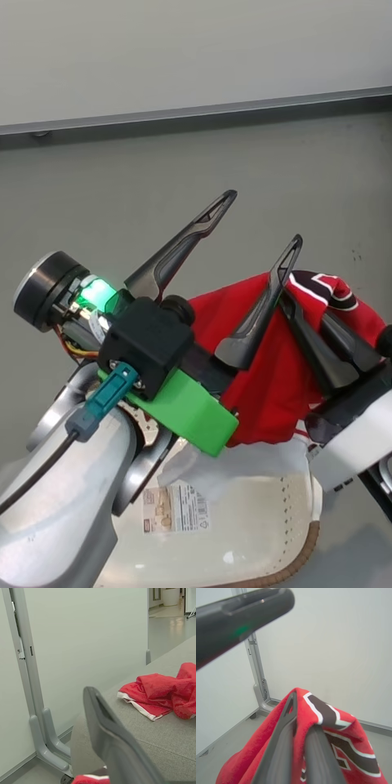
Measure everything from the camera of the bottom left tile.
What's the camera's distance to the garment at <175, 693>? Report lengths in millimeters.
501 millimeters
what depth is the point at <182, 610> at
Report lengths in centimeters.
436.0 centimeters
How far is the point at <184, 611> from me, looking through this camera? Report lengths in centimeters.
387.9 centimeters
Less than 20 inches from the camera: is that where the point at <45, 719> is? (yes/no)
no
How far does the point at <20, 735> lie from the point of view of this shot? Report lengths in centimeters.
74.8 centimeters
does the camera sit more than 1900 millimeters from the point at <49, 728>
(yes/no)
no
